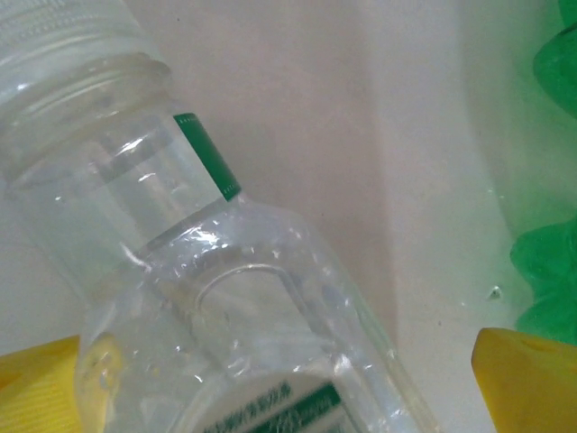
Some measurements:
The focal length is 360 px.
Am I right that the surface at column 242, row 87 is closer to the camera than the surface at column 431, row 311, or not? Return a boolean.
True

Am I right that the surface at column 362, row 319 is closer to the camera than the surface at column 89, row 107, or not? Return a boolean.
False

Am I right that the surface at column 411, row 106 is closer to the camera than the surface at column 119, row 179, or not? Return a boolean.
False

